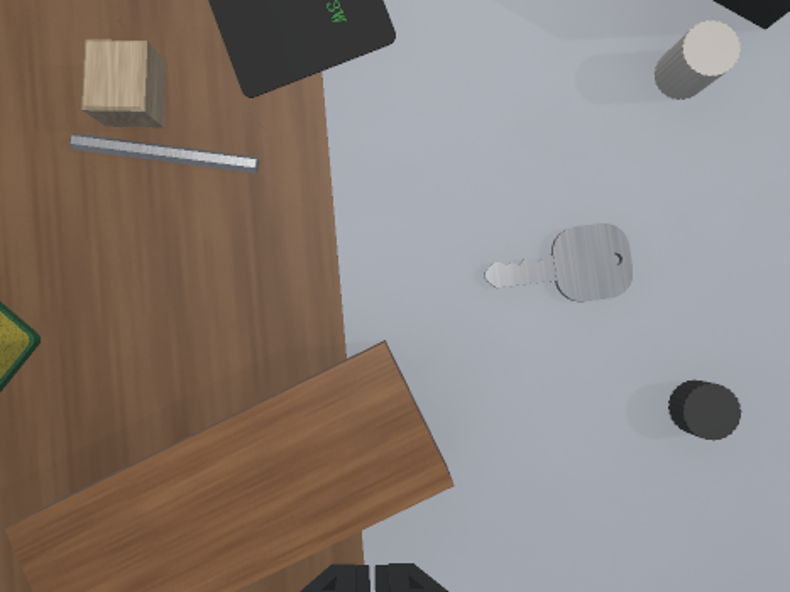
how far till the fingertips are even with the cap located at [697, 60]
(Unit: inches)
Estimated 3.6 in.
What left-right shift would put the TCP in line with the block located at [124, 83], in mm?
74 mm to the left, more or less.
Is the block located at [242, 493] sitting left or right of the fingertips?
It's left for the block located at [242, 493].
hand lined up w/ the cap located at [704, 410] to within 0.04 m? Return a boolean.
false
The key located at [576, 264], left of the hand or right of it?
Right.
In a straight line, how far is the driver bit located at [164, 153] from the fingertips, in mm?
The gap is 151 mm.
